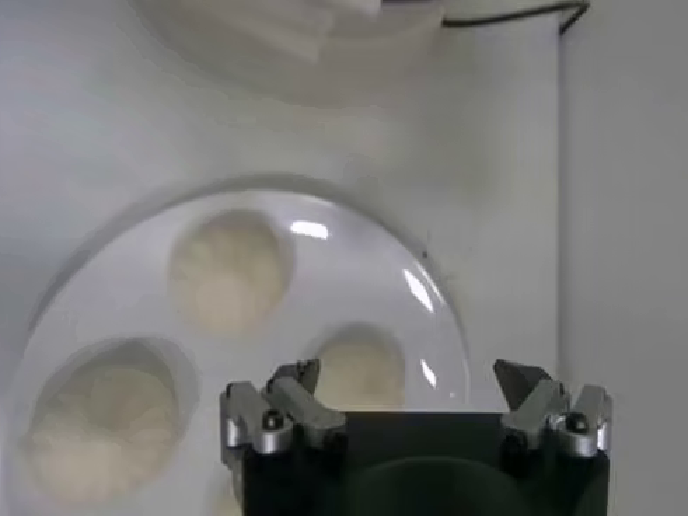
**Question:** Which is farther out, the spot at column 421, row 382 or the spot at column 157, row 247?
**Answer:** the spot at column 421, row 382

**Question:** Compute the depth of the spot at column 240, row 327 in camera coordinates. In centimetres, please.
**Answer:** 34.7 cm

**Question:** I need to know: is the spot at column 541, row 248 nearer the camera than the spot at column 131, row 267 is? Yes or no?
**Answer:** no

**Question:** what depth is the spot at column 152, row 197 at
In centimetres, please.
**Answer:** 34.9 cm

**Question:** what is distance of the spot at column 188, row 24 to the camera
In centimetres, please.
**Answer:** 37.9 cm

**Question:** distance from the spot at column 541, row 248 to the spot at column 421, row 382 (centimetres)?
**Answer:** 17.8 cm

